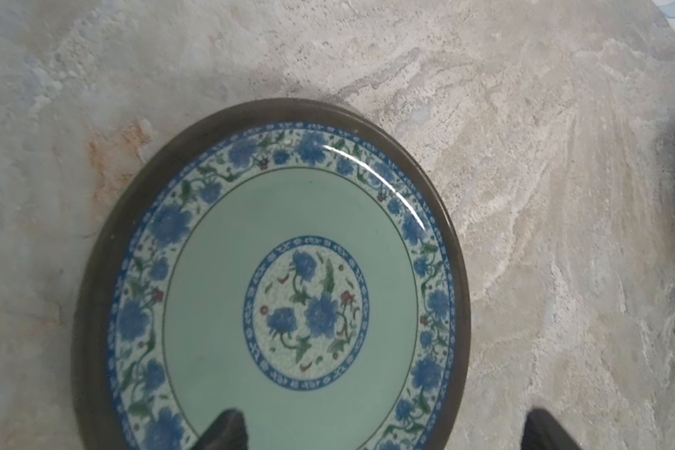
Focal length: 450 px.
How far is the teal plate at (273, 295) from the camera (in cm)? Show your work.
Physical span ≈ 14.8 cm
Edges: (76, 322), (468, 338)
Apparent span = √((468 − 76)² + (338 − 322)²) = 392 px
Distance = focal length × physical span ÷ apparent span = 450 × 14.8 ÷ 392 = 17.0 cm
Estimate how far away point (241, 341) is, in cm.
15.8
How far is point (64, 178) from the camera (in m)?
0.139
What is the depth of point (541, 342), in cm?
25.7
